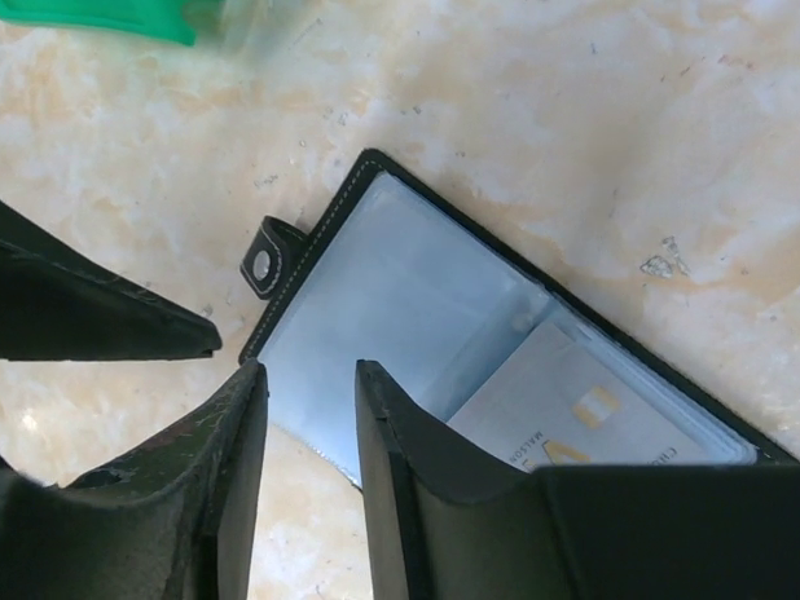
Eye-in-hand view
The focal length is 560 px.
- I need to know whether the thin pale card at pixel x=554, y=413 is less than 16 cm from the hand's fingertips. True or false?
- true
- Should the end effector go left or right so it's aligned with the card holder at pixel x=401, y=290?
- right
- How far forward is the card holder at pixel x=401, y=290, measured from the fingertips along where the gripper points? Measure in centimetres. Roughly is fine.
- around 4 cm
